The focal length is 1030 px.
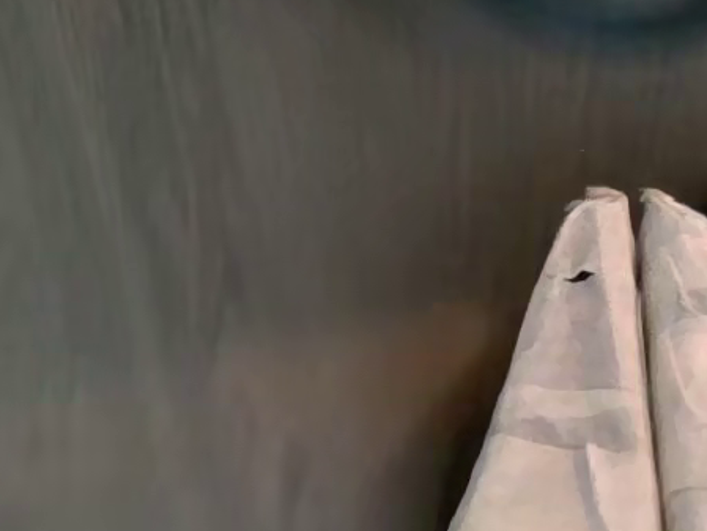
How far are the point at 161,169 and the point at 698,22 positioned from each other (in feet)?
1.406

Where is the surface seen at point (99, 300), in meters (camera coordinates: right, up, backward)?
(-0.167, -0.024, -0.732)

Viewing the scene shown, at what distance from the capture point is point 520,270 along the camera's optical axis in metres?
0.754

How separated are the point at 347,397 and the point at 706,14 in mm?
439

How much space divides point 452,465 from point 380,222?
7.70 inches

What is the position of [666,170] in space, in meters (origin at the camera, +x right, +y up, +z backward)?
(0.241, 0.073, -0.765)

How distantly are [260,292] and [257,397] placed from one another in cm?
7.8

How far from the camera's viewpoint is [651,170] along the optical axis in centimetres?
76.4

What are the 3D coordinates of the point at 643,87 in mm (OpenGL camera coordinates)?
(220, 135, -756)

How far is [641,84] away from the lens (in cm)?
75.4

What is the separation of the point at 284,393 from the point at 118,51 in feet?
0.851

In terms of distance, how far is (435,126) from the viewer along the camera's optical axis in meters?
0.744

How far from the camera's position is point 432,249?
0.746 meters

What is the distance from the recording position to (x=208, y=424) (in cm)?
75.7

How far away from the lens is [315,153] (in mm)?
742

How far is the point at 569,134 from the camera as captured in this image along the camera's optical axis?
0.760 m

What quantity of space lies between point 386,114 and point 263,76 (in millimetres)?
88

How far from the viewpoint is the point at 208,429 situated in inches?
29.83
